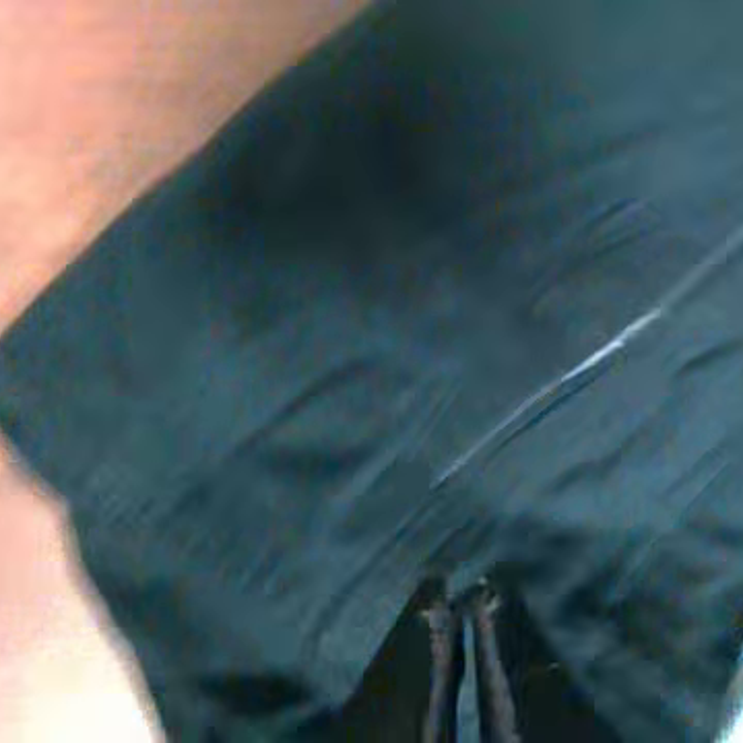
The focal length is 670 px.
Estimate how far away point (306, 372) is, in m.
0.20
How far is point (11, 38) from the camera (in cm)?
19.8
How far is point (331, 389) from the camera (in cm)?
19.9
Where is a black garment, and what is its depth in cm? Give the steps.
Location: (566, 312)
Opposite edges: (287, 74), (735, 657)
Apparent size = sqrt((735 - 287)**2 + (657 - 74)**2) = 735 px
True size ~ 24.1 cm
Depth = focal length * true size / apparent size = 670 * 24.1 / 735 = 22.0 cm
